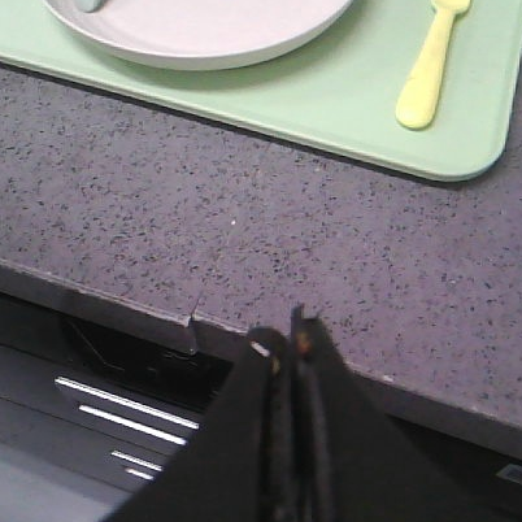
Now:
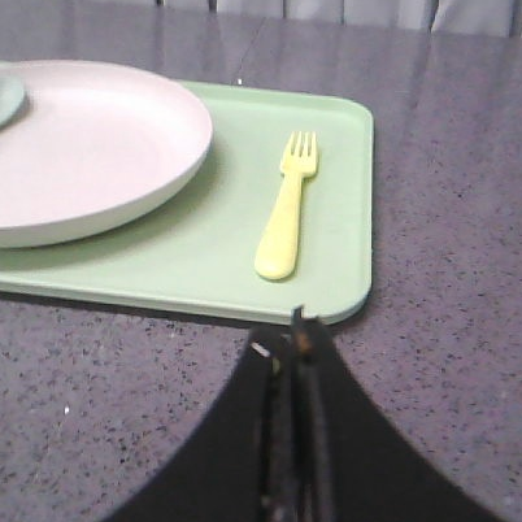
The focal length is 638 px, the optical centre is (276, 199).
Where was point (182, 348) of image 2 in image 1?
[325, 183]
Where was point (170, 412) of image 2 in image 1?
[313, 237]
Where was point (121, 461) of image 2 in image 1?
[275, 271]
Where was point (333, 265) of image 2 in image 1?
[469, 118]
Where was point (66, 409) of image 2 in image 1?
[233, 222]
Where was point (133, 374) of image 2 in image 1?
[284, 200]
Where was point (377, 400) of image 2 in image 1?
[488, 253]
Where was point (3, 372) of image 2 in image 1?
[182, 182]
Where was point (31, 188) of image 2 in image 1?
[195, 3]
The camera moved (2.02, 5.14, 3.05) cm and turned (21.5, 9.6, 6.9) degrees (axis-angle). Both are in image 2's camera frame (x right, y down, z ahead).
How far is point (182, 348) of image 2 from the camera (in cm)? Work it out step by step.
Same point in image 1: (325, 183)
Lens distortion: small
Corrected for the turn = (325, 183) rotated by (-21.5, -9.6, -6.9) degrees = (229, 433)
Shift in y = 433 − 348 = 85 px
Pixels from centre = 433 − 199 = 234 px
Depth = (focal length × move down − pixels from centre × move ahead) / shift = (638 × 5.14 − 234 × 3.05) / 85 = (3279.32 − 713.7) / 85 = 2565.62 / 85 = 30.2 cm
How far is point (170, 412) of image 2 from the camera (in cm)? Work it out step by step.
Same point in image 1: (313, 237)
Lens distortion: small
Corrected for the turn = (313, 237) rotated by (-21.5, -9.6, -6.9) degrees = (223, 497)
Shift in y = 497 − 412 = 85 px
Pixels from centre = 497 − 199 = 298 px
Depth = (focal length × move down − pixels from centre × move ahead) / shift = (638 × 5.14 − 298 × 3.05) / 85 = (3279.32 − 908.9) / 85 = 2370.42 / 85 = 27.9 cm
